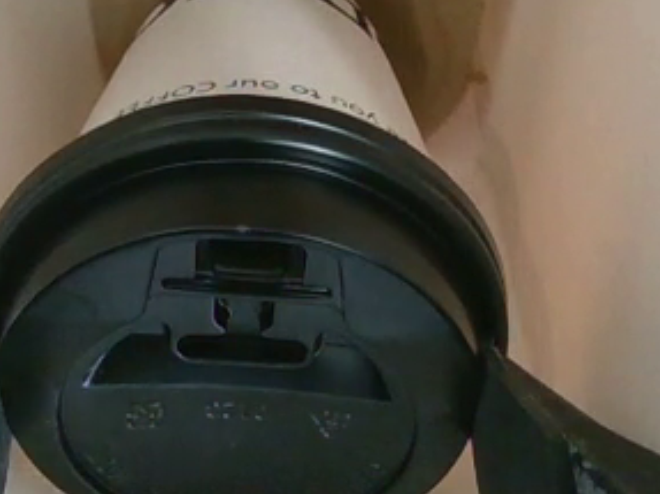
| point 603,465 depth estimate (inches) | 3.7 |
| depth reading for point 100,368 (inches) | 5.2 |
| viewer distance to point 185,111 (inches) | 5.0 |
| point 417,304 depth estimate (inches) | 4.9 |
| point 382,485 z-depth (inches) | 5.9 |
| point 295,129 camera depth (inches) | 5.0 |
